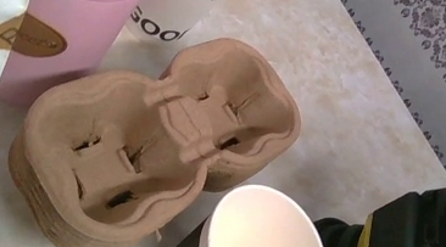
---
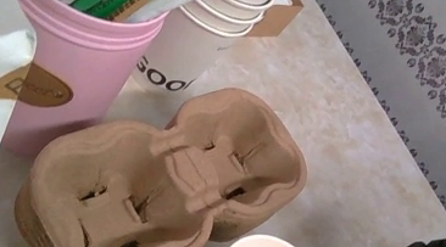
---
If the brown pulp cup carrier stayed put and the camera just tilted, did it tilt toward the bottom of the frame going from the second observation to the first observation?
yes

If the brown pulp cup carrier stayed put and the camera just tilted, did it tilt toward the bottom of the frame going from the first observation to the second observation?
no

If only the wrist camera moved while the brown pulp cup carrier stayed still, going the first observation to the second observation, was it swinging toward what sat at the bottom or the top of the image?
the top

